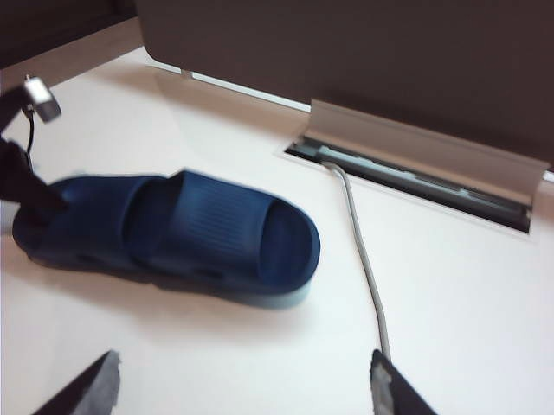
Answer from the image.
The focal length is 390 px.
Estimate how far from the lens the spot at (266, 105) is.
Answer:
It's roughly 31 in from the lens.
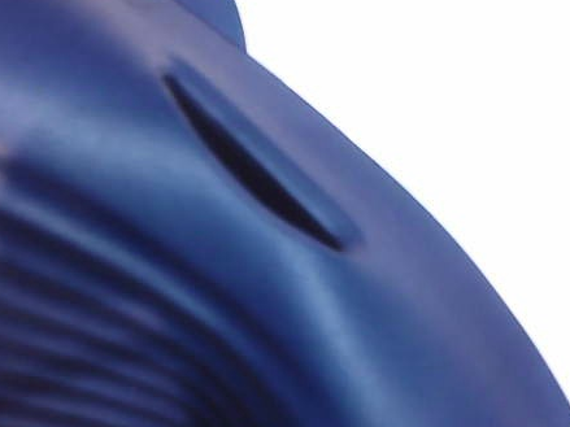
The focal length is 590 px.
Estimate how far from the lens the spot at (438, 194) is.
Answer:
It's roughly 7 in from the lens.
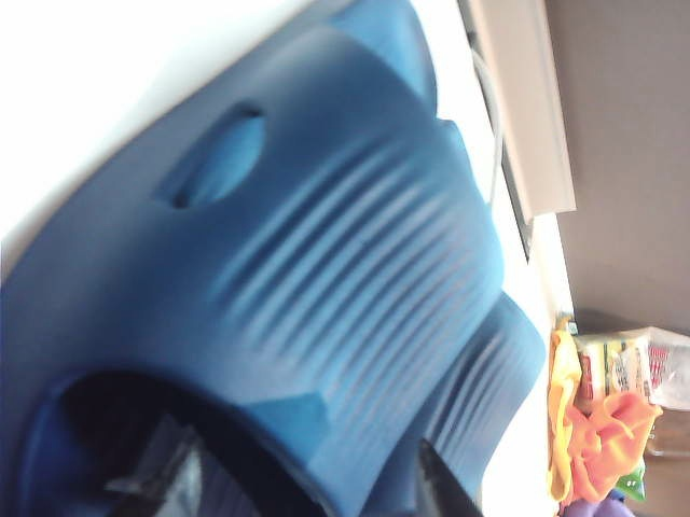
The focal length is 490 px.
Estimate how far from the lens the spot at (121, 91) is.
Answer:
It's roughly 5 in from the lens.
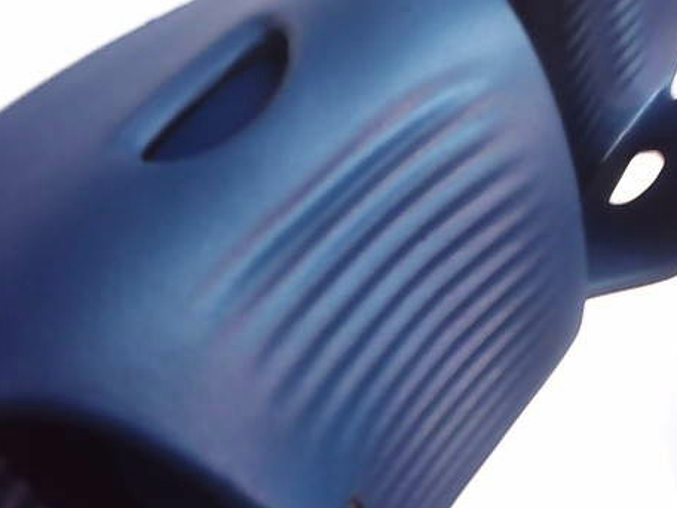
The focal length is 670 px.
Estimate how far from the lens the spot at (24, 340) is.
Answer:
It's roughly 3 in from the lens.
